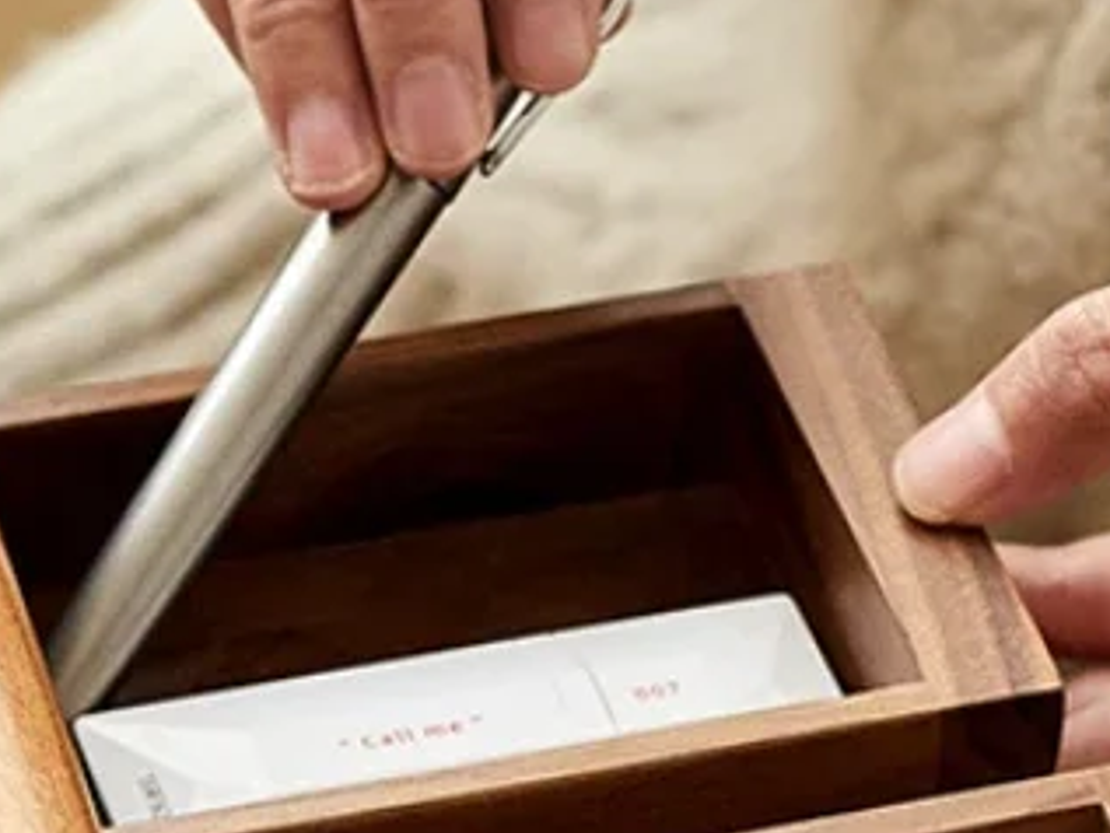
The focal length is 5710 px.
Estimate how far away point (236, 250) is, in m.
0.83
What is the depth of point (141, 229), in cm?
84.1
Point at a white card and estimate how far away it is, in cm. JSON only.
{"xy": [453, 712], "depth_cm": 67.3}
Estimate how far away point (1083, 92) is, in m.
0.78
